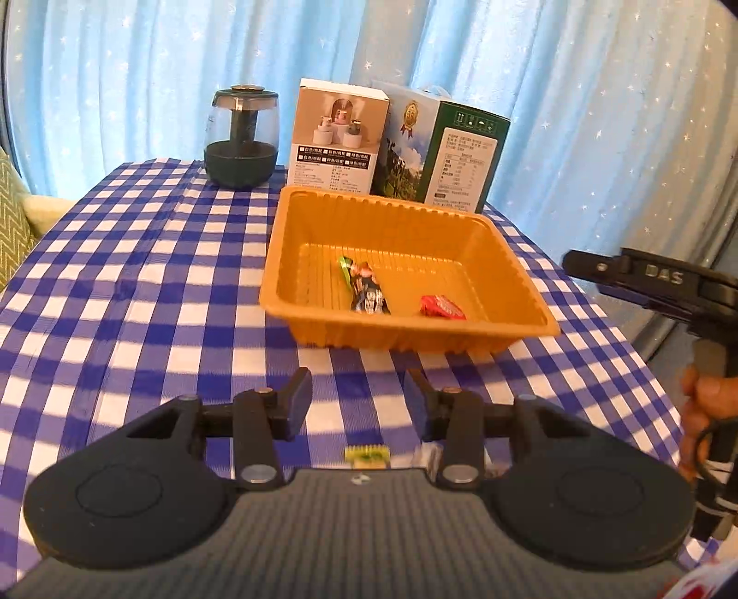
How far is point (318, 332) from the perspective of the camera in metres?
0.284

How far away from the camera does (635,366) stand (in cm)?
36.7

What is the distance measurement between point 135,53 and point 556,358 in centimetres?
108.7

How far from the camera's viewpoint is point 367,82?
0.606 m

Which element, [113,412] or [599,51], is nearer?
[113,412]

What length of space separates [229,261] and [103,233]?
0.649ft

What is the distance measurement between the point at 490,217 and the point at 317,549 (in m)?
0.682

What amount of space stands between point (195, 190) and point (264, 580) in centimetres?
56.7

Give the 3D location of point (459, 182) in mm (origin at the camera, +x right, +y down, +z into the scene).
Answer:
(147, -162, 476)

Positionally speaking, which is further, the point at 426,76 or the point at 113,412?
the point at 426,76

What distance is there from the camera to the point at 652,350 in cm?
97.5

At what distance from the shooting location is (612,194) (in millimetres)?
776

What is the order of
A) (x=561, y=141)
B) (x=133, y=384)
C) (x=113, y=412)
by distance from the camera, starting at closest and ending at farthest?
(x=113, y=412) → (x=133, y=384) → (x=561, y=141)

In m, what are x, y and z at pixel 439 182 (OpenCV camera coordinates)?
(0.114, -0.157, 0.468)

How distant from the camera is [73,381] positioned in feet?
0.681

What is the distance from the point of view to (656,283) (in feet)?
0.433

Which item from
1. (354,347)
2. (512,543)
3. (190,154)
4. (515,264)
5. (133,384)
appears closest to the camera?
(512,543)

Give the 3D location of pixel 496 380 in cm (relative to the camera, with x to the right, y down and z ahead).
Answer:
(13.4, 8.7, 31.3)

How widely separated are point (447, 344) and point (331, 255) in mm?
181

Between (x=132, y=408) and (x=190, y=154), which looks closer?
(x=132, y=408)

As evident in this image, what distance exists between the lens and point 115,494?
44 millimetres

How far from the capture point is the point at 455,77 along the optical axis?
0.636 meters

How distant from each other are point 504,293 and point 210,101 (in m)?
0.772
